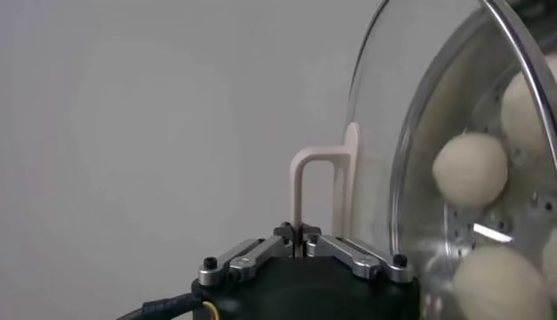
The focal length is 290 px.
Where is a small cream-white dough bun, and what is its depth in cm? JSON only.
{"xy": [471, 160], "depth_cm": 28.0}
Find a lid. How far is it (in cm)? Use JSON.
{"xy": [436, 80], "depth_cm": 31.9}
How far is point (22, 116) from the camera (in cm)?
54.8
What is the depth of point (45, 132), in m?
0.556
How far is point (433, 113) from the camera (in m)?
0.333
